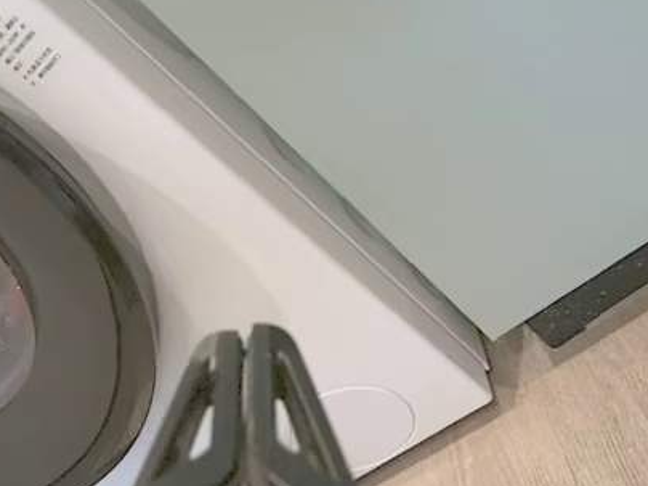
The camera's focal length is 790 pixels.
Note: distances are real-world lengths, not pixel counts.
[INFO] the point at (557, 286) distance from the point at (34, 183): 41 cm.
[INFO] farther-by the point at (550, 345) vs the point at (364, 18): 24 cm.
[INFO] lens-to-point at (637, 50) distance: 53 cm.
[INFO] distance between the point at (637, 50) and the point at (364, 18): 18 cm.
